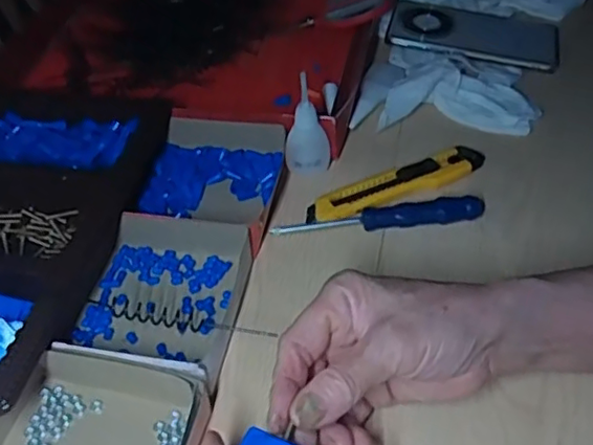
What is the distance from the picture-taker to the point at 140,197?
50.7 centimetres

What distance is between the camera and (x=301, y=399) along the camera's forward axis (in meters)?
0.31

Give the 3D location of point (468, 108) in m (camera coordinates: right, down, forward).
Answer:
(0.152, -0.101, 0.571)

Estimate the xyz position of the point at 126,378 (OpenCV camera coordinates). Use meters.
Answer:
(-0.106, 0.097, 0.404)

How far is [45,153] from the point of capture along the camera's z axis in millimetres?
541

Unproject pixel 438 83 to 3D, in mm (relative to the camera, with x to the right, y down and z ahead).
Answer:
(125, -123, 568)

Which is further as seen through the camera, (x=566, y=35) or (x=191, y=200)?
(x=566, y=35)

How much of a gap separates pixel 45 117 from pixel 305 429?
381mm

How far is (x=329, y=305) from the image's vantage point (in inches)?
13.80

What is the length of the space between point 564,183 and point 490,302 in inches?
8.48

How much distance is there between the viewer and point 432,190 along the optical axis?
1.659 feet

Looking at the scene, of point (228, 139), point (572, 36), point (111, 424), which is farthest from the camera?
point (572, 36)

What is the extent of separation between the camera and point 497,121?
1.841 feet

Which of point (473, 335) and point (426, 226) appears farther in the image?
point (426, 226)

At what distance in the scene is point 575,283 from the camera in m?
0.36

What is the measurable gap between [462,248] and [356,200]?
0.287ft

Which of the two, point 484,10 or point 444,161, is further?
point 484,10

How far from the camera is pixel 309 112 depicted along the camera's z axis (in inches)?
19.35

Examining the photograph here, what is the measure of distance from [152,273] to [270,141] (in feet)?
0.49

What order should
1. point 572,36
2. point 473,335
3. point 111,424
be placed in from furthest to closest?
point 572,36
point 111,424
point 473,335

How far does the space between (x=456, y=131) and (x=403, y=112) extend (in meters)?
0.05

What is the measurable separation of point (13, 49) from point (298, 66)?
0.927ft

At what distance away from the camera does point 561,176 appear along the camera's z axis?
519 mm
